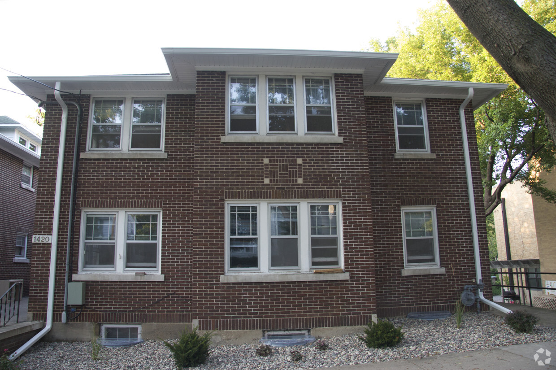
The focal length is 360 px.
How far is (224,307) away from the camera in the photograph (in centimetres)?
749

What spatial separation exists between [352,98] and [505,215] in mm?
18826

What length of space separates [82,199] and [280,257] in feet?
15.8

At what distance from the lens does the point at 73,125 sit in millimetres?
8852

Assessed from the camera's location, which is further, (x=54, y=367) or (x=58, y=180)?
(x=58, y=180)

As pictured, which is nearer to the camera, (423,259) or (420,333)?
(420,333)

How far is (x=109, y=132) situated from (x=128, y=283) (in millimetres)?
3686

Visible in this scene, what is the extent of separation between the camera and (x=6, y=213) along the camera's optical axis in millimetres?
13008

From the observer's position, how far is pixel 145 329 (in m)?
8.03

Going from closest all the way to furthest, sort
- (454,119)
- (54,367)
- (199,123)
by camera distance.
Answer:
(54,367) → (199,123) → (454,119)

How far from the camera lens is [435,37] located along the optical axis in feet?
54.5

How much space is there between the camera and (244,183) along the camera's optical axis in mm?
7902

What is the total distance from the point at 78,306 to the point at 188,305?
2.46 meters

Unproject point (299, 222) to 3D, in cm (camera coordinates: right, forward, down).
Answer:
(47, 791, 82)

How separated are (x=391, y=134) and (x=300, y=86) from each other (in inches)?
114

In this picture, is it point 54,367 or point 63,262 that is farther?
point 63,262

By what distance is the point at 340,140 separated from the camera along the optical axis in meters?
8.11

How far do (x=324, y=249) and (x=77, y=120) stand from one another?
262 inches

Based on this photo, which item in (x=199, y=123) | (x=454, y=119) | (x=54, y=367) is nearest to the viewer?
(x=54, y=367)

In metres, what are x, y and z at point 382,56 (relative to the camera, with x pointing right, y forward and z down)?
(2.28, 7.97, -2.82)

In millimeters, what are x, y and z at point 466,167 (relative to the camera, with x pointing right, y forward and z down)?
(4992, 9609, -474)

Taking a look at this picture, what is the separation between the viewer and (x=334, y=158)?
8109mm

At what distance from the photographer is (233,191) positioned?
309 inches
